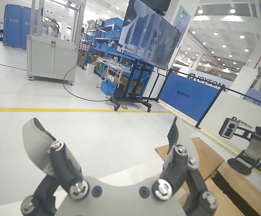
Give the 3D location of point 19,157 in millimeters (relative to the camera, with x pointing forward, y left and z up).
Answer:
(777, 921, -405)

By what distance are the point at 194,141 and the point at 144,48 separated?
2089 millimetres

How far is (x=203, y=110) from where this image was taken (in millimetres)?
2879

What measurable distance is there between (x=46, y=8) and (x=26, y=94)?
229.0 cm

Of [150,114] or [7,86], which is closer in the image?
[7,86]

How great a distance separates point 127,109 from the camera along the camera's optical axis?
99.63 inches

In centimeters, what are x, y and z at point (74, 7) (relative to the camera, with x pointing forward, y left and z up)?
(249.7, 133.2, 241.0)

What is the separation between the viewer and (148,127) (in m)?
2.098

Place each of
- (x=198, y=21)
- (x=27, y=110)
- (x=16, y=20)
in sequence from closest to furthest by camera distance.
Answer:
1. (x=27, y=110)
2. (x=16, y=20)
3. (x=198, y=21)

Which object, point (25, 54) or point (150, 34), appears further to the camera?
point (25, 54)

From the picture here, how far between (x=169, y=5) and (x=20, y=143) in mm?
3996

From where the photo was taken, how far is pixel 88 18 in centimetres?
540.9

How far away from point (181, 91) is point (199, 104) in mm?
602

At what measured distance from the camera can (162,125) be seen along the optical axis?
2.380m

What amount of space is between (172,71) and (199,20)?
10.509ft

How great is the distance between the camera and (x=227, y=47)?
19.224 ft

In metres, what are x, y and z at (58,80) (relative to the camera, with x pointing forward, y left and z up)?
(2.667, 1.830, 0.702)

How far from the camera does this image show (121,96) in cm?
258.8

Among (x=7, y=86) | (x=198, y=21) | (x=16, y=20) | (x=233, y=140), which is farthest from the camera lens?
(x=198, y=21)

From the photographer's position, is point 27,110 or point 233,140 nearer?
point 27,110

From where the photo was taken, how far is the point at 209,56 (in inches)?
261.76

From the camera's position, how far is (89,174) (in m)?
0.924

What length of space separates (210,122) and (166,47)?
2.018 m
